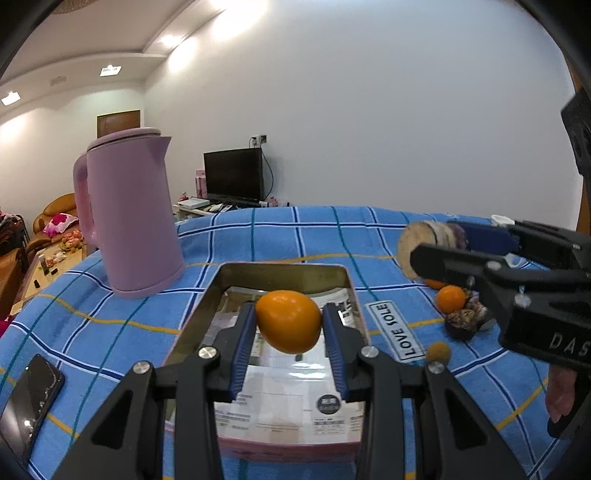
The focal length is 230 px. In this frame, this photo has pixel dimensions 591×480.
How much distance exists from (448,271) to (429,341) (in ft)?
0.52

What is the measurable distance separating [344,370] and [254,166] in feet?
5.92

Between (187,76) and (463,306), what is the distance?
10.673 ft

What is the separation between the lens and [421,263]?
0.339ft

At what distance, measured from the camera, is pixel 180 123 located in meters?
2.32

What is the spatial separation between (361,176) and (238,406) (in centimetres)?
146.0

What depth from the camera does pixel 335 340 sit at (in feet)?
0.29

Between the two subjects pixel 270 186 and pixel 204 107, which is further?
pixel 204 107

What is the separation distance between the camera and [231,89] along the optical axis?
1.69m

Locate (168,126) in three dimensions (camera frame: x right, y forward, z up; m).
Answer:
(-1.712, 2.503, 1.797)

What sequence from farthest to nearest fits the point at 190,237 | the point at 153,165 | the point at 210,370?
the point at 190,237 > the point at 153,165 > the point at 210,370

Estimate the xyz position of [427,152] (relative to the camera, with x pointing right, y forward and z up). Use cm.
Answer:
(81.0, 104.6, 58.5)

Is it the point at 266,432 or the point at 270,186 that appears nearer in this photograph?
the point at 266,432

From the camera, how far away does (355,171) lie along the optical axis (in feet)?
4.51

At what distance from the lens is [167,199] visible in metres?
0.29

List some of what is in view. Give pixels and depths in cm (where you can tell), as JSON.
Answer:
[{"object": "blue checked cloth", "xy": [296, 236], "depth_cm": 37.9}, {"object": "tall pink kettle", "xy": [129, 218], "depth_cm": 23.1}, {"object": "phone", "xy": [26, 403]}, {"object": "open tin box", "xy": [281, 268], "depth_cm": 26.3}]

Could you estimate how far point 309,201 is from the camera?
166.4cm

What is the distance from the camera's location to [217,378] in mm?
67
